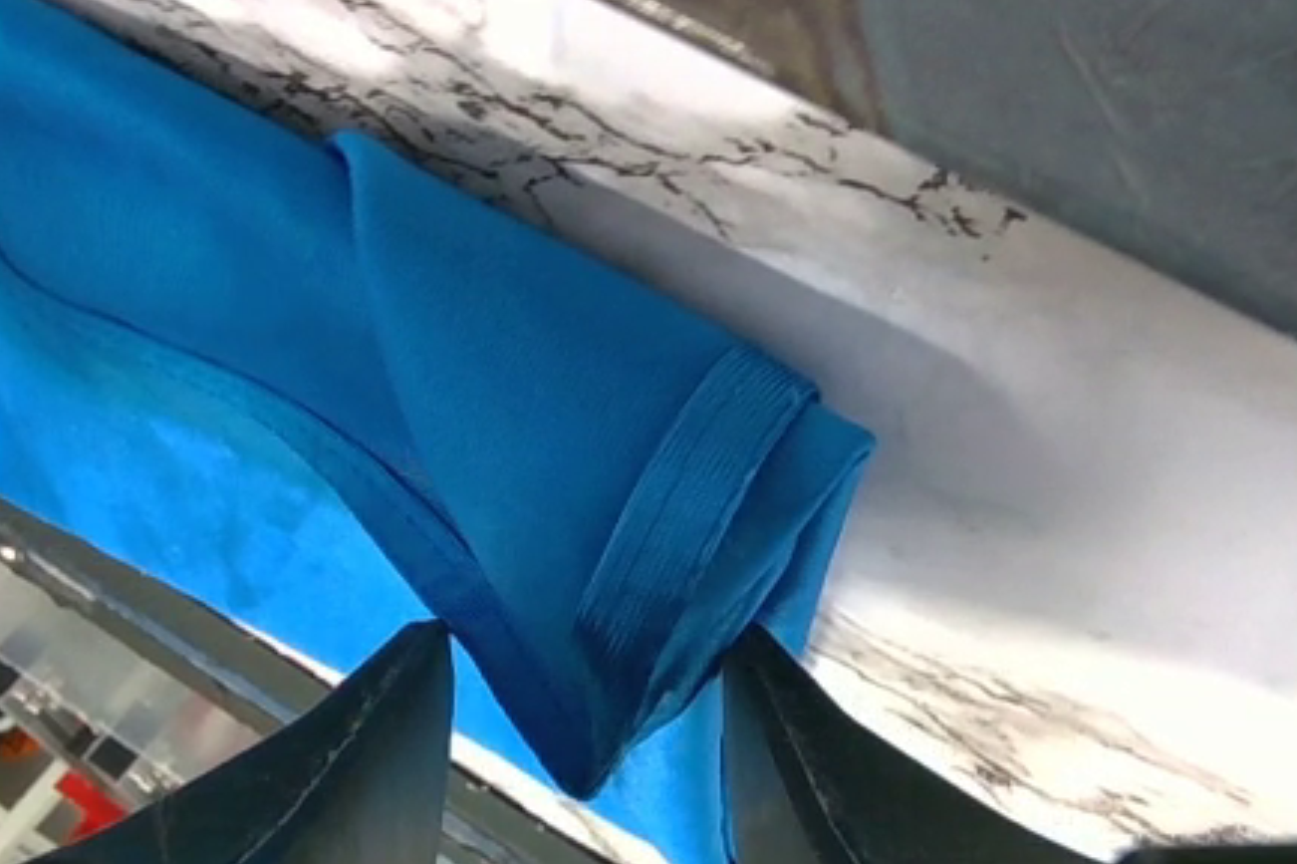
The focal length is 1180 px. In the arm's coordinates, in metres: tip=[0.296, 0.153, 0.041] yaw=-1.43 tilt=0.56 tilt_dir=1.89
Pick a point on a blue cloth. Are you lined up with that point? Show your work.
Blue cloth: pixel (309, 384)
Where the gripper would land: (585, 648)
Error right in the image ≈ -0.056 m
Error up in the image ≈ 0.004 m
Image right, in the arm's axes = (cos(yaw), sin(yaw)) = (cos(-1.43), sin(-1.43)) = (0.140, -0.990)
Image up, in the arm's axes = (-sin(yaw), cos(yaw)) = (0.990, 0.140)
Move = error right · image right + error up · image up = -0.056 · (0.140, -0.990) + 0.004 · (0.990, 0.140) = (-0.004, 0.056) m
Goal = tip + move = (0.296, 0.153) + (-0.004, 0.056) = (0.292, 0.209) m
Length of the move = √((-0.004)² + 0.056²) = 0.056 m
Lined up (within 0.02 m)? 0.056 ≥ 0.02, so no
